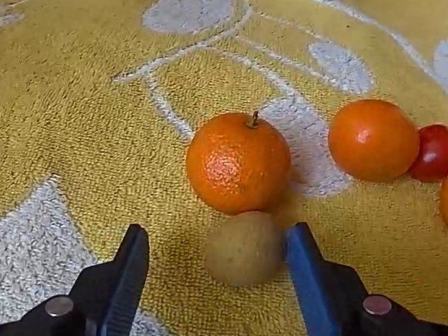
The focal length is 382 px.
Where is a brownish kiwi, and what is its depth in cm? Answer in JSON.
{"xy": [242, 249], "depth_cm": 11.9}
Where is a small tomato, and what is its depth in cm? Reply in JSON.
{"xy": [437, 151], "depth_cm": 15.8}
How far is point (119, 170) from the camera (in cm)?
15.6
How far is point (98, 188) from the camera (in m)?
0.149
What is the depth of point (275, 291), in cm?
13.1
